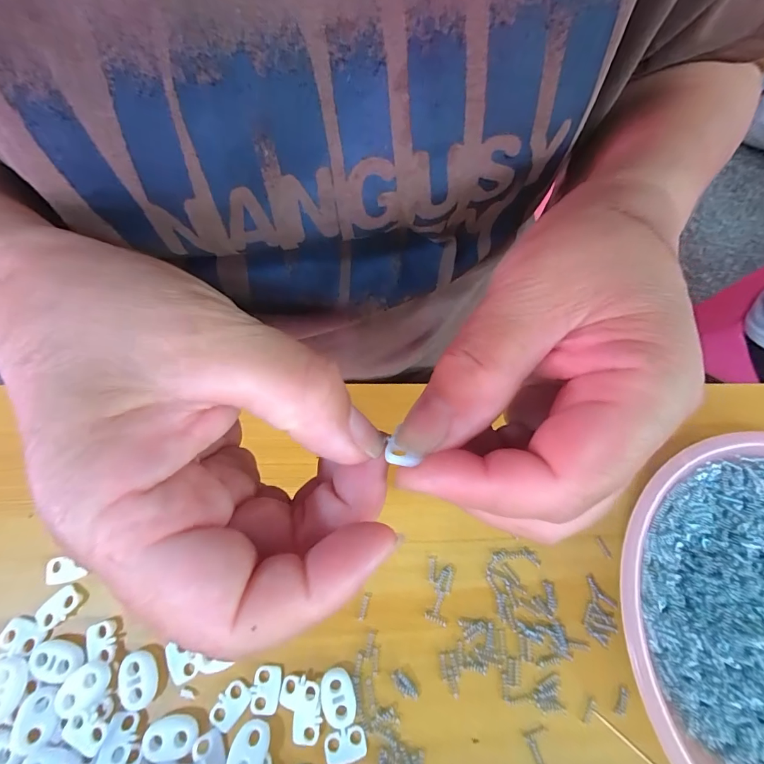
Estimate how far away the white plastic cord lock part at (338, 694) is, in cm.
17.9
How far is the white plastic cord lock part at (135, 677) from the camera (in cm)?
17.4
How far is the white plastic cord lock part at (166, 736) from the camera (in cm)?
16.7
